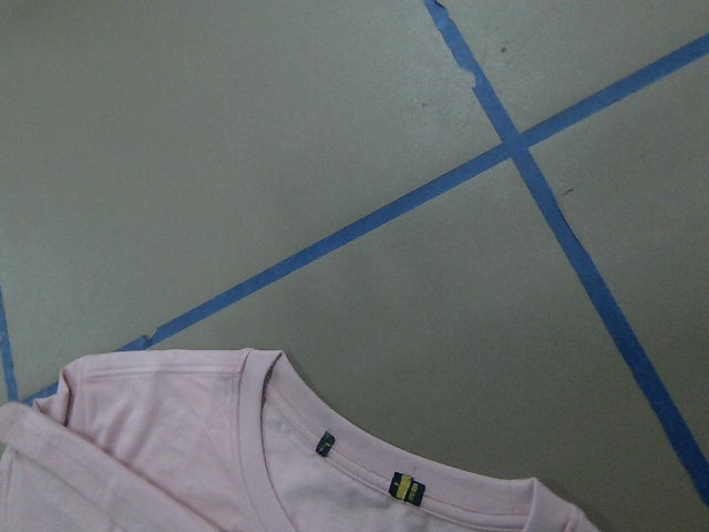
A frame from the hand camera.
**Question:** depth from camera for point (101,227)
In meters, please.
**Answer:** approx. 0.385 m

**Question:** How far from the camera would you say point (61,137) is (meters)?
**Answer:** approx. 0.424 m

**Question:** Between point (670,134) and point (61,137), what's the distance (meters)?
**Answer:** approx. 0.438 m

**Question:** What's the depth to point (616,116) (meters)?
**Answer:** approx. 0.271 m

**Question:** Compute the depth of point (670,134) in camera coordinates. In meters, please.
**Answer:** approx. 0.260 m

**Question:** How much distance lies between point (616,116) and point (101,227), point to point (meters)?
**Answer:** approx. 0.353 m

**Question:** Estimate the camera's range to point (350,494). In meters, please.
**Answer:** approx. 0.278 m

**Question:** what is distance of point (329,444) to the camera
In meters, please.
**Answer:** approx. 0.287 m

